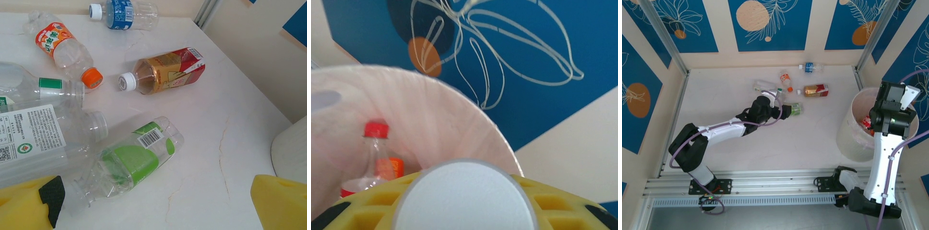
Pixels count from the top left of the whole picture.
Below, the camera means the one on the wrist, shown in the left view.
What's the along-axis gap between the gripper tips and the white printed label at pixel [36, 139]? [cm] around 9.6cm
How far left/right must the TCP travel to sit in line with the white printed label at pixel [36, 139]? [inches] 5.0in to the left
